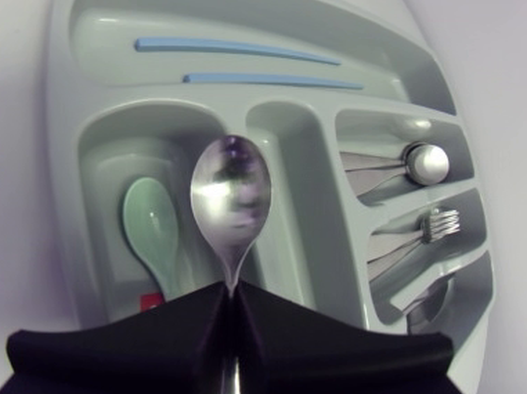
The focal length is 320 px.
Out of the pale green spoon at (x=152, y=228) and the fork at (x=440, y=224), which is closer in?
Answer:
The closer one is the pale green spoon.
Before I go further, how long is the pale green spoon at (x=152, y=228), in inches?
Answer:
Estimated 1.6 inches.
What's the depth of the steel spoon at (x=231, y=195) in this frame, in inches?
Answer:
4.0 inches, roughly.
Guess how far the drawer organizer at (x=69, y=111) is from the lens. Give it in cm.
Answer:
It's about 9.6 centimeters away.
